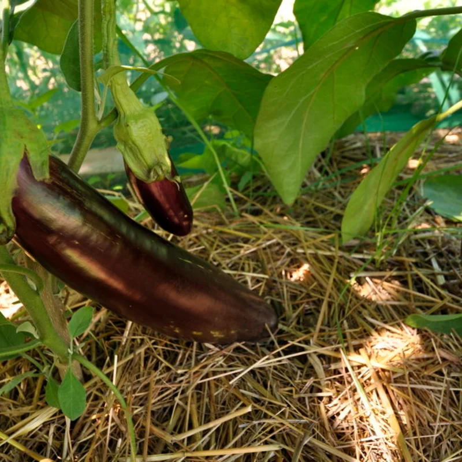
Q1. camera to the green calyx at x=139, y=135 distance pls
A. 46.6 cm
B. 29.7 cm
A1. A. 46.6 cm

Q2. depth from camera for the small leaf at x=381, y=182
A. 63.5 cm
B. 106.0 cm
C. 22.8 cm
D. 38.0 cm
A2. A. 63.5 cm

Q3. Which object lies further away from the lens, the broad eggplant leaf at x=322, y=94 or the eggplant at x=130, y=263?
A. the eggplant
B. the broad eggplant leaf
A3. B. the broad eggplant leaf

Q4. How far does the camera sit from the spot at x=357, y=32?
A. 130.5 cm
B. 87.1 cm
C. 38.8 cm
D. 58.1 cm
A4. D. 58.1 cm

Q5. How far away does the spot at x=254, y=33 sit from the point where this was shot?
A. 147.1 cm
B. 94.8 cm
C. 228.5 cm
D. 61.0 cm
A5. D. 61.0 cm

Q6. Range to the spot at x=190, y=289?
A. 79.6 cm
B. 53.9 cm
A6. B. 53.9 cm

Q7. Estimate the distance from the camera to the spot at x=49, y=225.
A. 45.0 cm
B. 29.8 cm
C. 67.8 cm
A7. A. 45.0 cm

